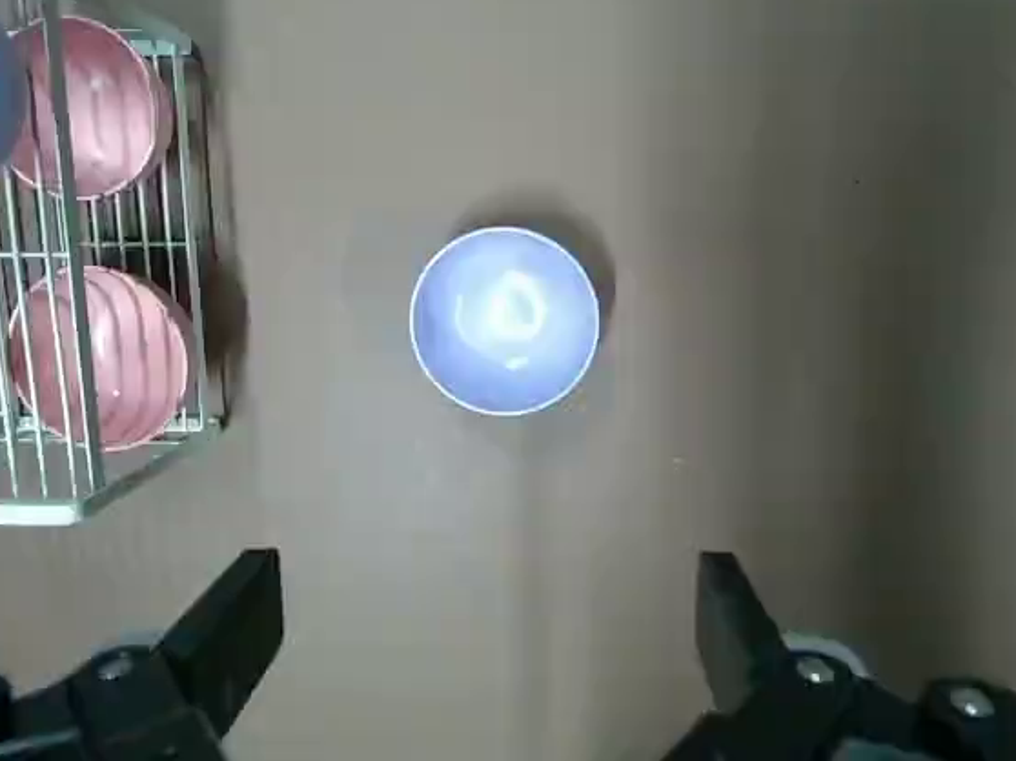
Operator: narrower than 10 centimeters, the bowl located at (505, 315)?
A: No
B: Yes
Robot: A
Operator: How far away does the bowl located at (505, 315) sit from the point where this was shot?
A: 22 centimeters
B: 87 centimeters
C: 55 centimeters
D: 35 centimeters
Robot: C
